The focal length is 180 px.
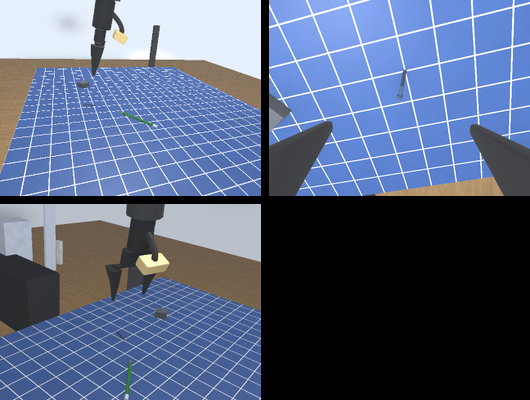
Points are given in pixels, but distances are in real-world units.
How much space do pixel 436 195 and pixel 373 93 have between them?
1667 millimetres

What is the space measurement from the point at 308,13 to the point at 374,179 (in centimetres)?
26.2

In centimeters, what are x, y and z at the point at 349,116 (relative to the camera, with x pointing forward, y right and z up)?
(25.1, -7.1, -2.7)

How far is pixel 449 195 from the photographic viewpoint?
5.252 ft

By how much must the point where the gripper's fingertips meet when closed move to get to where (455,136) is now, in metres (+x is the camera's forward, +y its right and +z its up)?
(0.151, 0.081, -0.039)

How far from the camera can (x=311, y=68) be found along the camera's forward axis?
0.22 meters

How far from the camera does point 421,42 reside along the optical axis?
206mm

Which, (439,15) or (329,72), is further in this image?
(329,72)

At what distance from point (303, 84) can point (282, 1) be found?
95mm

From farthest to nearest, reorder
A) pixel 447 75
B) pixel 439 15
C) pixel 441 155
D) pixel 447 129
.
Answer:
pixel 441 155 > pixel 447 129 > pixel 447 75 > pixel 439 15

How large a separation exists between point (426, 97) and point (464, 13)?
0.11m

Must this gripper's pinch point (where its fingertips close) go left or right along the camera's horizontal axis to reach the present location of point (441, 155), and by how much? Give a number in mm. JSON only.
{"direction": "right", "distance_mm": 64}

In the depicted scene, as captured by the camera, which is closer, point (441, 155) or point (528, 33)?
point (528, 33)

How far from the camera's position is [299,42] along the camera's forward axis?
208 mm

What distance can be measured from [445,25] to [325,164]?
27.3 cm

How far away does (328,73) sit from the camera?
22.4 cm

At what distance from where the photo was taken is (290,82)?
23.0 cm

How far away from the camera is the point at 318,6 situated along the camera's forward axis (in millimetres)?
192

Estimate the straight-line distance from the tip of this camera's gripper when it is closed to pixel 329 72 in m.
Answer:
0.15

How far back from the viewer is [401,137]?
265mm

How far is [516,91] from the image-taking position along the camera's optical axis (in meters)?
0.23

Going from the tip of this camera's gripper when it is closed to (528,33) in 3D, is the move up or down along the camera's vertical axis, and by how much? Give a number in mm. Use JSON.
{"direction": "up", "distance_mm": 91}

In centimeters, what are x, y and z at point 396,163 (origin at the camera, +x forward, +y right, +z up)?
(28.7, -0.4, -10.5)

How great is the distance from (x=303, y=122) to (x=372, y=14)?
0.18 metres

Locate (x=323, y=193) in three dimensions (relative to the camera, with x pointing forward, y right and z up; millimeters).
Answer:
(322, -137, -172)

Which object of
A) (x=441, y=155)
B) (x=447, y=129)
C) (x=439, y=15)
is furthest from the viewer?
(x=441, y=155)
